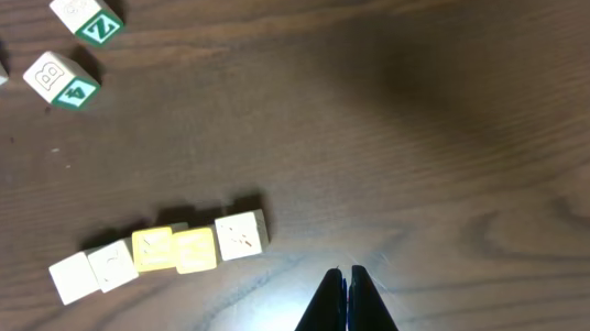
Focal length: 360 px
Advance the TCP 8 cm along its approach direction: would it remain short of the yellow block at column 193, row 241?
Yep
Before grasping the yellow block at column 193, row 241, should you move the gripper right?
Nope
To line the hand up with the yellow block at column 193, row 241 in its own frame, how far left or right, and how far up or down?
10.9 cm to the left; 8.7 cm down
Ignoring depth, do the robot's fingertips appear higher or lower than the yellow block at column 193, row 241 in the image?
Lower
